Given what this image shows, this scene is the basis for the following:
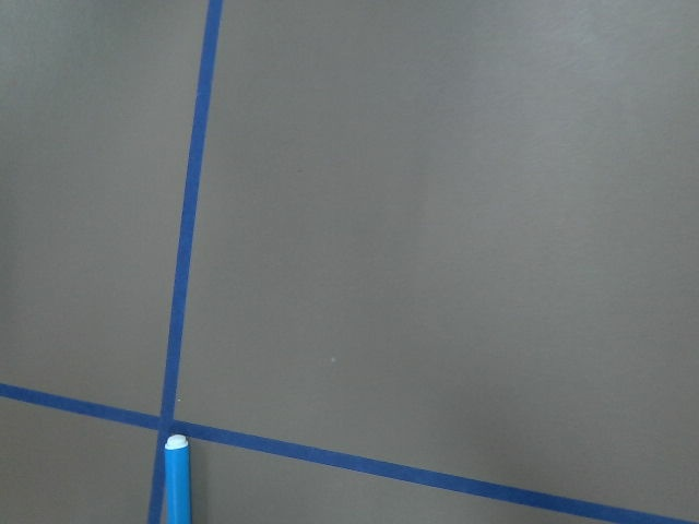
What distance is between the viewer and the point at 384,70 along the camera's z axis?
14.76 inches

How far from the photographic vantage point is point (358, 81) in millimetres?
379

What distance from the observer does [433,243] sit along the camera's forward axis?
14.40 inches

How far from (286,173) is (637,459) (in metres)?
0.318

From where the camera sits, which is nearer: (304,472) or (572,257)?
(572,257)

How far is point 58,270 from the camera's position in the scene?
0.429 meters

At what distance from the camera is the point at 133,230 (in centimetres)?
41.5

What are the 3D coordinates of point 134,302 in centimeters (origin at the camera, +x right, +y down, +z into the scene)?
(-17.6, 3.5, 41.3)

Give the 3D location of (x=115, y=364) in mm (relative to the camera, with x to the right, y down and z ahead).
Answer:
(-193, 86, 415)

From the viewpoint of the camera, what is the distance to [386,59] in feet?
1.230

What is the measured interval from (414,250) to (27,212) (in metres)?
0.336

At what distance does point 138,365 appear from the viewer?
41.1 cm

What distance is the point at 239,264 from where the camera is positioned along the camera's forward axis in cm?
39.5

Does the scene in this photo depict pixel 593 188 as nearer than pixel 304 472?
Yes

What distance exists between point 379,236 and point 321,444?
0.534 feet

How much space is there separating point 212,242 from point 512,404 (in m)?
0.256

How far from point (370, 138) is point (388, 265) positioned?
0.096 m

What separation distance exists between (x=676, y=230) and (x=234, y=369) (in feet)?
1.084

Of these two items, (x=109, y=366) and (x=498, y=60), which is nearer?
(x=498, y=60)

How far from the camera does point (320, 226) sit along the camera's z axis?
0.383 meters

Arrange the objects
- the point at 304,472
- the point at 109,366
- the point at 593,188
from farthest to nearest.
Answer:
1. the point at 109,366
2. the point at 304,472
3. the point at 593,188

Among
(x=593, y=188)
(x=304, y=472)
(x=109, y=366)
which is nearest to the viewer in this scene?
(x=593, y=188)

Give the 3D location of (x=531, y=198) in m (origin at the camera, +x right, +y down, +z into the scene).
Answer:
(0.127, -0.044, 0.352)
